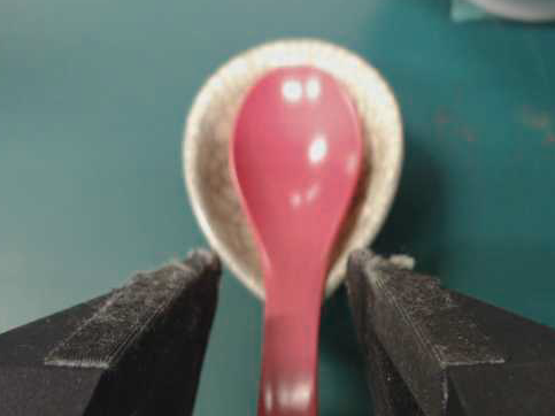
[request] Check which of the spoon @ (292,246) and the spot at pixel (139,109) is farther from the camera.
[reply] the spot at pixel (139,109)
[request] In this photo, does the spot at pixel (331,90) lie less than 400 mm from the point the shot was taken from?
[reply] yes
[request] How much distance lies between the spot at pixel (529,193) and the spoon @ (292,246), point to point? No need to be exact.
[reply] 9 cm
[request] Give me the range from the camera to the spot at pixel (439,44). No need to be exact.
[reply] 27 cm
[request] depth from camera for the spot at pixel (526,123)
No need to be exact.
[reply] 25 cm
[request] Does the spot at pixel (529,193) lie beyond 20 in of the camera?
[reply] no
